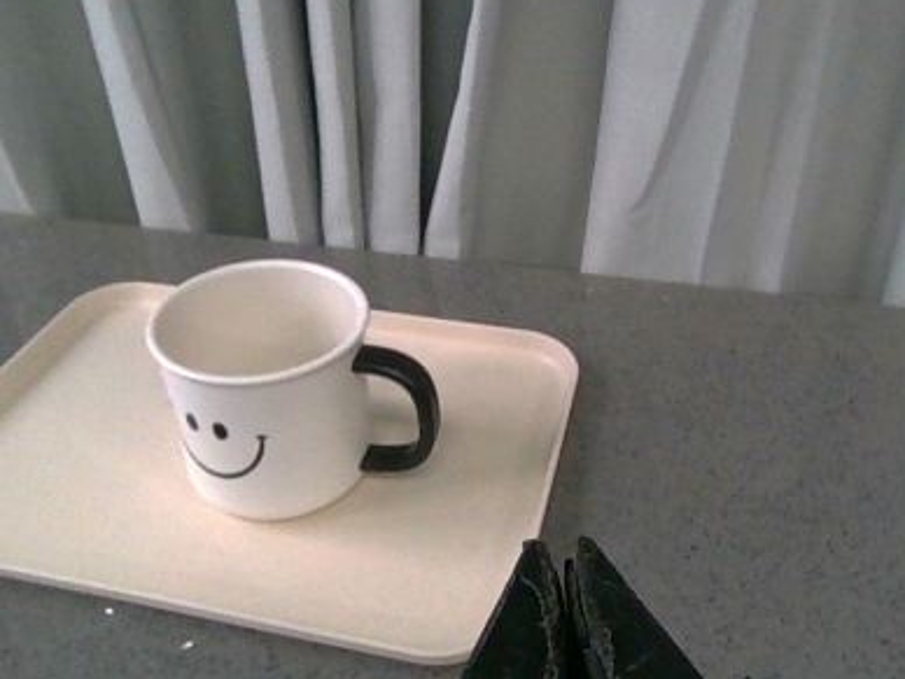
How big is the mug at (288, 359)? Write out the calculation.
True span ≈ 11.6 cm
Edge pixels: (256, 263), (335, 500)
Apparent span = sqrt((335 - 256)^2 + (500 - 263)^2) = 250 px
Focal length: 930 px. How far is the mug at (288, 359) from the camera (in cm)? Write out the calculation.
Depth = focal length * true span / apparent span = 930 * 11.6 / 250 = 43.2 cm
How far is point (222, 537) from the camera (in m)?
0.416
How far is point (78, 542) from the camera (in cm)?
41.3
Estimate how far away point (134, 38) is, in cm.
58.1
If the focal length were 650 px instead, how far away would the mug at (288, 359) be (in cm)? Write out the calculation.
Depth = focal length * true span / apparent span = 650 * 11.6 / 250 = 30.2 cm
